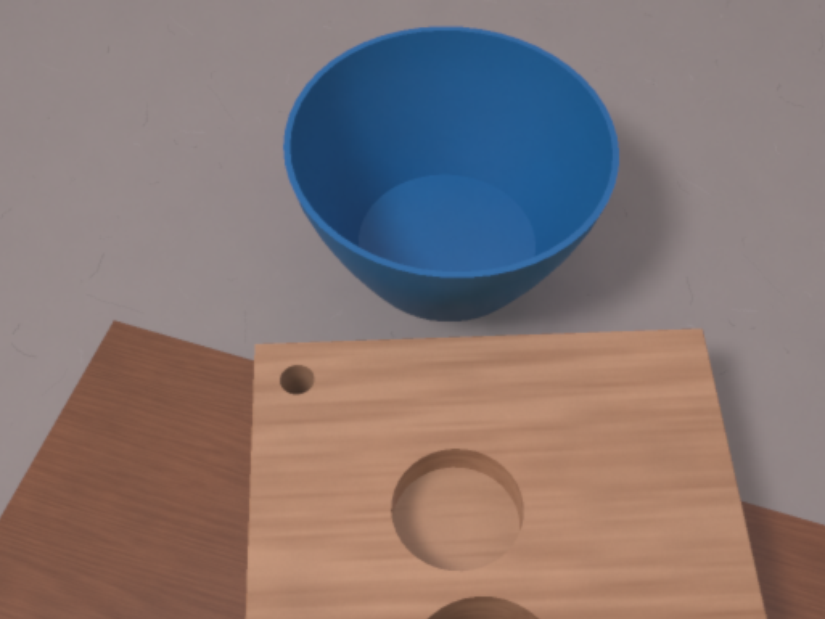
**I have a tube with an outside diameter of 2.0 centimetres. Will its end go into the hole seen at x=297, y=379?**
No

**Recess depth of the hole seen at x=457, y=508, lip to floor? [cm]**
~1.5 centimetres

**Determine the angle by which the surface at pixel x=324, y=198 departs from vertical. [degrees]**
~22 degrees

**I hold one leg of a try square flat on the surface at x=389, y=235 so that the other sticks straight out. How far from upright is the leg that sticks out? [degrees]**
~0 degrees

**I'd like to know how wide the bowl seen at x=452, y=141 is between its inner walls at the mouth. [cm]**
~12.7 centimetres

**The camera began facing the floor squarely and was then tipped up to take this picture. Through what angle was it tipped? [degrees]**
~35 degrees

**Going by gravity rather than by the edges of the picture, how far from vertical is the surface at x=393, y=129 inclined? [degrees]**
~24 degrees

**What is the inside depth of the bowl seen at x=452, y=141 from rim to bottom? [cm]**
~6.3 centimetres

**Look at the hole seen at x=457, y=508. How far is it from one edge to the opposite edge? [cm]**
~4.6 centimetres

